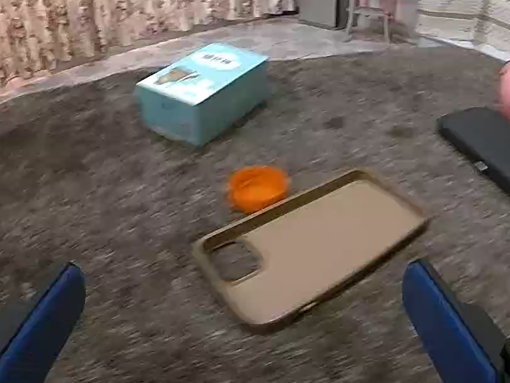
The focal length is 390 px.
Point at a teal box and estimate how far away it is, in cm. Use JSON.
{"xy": [200, 92], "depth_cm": 31.6}
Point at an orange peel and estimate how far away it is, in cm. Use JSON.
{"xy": [258, 187], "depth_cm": 27.4}
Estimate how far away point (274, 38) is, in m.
2.477
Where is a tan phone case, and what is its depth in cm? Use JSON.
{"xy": [311, 243], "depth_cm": 23.4}
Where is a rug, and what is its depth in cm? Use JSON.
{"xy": [115, 195], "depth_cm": 27.7}
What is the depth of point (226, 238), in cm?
23.7
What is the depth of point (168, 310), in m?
0.194
